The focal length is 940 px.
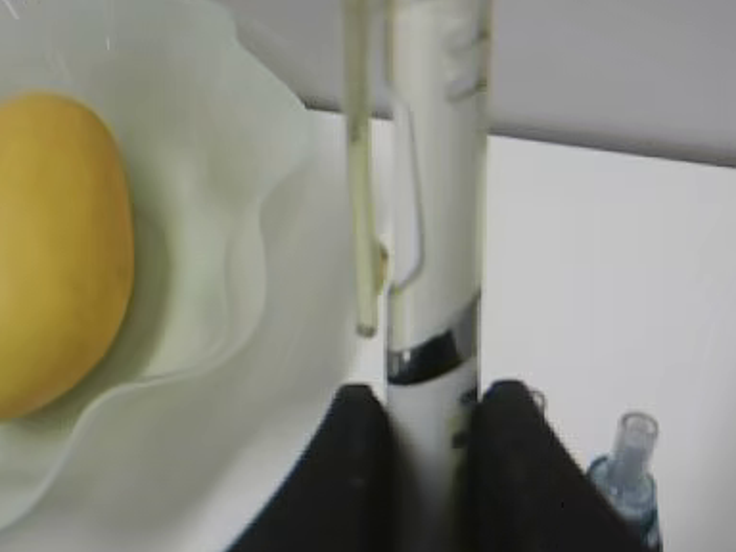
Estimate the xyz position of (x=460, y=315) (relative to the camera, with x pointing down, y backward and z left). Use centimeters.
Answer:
(0.4, -10.4, -1.0)

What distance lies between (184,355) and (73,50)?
0.123 metres

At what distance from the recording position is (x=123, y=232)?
12.13 inches

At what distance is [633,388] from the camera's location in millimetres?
254

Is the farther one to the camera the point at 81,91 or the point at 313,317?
the point at 81,91

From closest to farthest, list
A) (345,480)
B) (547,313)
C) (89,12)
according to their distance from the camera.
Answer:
(345,480) < (547,313) < (89,12)

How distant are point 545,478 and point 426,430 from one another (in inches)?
0.75

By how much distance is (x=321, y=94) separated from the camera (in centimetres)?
35.0

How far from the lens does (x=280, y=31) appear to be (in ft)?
1.075

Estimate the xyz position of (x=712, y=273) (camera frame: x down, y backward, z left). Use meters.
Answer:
(-0.001, -0.265, -0.099)

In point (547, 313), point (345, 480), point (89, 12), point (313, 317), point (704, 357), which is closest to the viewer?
point (345, 480)

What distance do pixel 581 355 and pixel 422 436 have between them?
16.5 centimetres

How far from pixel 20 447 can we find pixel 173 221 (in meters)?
0.088

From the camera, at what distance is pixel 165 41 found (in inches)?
13.09

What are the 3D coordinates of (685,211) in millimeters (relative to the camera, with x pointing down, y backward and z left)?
(-19, -277, -96)

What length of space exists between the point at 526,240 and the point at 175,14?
144 millimetres

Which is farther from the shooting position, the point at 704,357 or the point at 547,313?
the point at 547,313

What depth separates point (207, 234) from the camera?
0.326 meters

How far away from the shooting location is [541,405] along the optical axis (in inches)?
10.22

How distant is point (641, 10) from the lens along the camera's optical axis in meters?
0.251

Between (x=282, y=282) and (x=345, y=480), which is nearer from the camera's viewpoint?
(x=345, y=480)

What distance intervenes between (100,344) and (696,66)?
19.4 centimetres

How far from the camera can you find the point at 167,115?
0.339 metres
